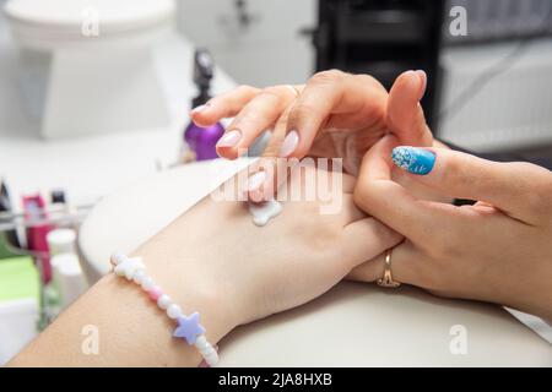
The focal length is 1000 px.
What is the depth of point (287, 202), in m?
0.452
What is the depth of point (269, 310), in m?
0.432
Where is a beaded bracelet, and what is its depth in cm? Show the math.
Pixel: (167, 305)
Edge pixels: (115, 254), (217, 361)
Span in the image = √((217 - 115)² + (361 - 254)²) = 148 px
Actual span ≈ 6.1 cm
Distance = focal length · actual span / span in the image = 1000 · 6.1 / 148 = 41.2 cm
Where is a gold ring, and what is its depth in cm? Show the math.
Pixel: (388, 272)
Edge pixels: (388, 249), (388, 286)
Span in the image = 286 - 249 = 37 px
Actual span ≈ 1.7 cm
Distance = focal length · actual span / span in the image = 1000 · 1.7 / 37 = 45.9 cm
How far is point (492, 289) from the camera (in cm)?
44.0
